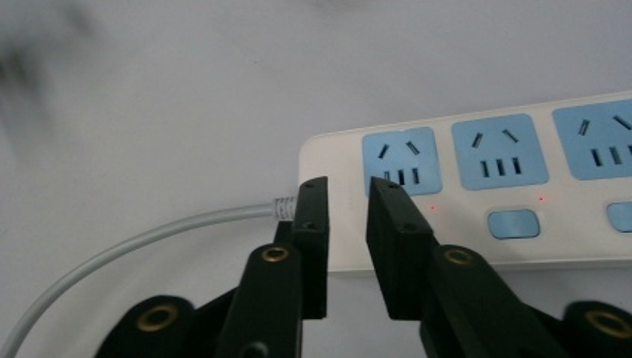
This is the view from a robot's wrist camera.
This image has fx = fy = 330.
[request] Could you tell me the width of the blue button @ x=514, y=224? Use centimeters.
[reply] About 1.1 cm.
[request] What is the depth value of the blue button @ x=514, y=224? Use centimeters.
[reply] About 12.8 cm.
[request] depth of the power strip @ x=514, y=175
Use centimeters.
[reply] About 13.5 cm.
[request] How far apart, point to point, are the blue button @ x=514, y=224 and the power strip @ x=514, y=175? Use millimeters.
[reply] About 21 mm.
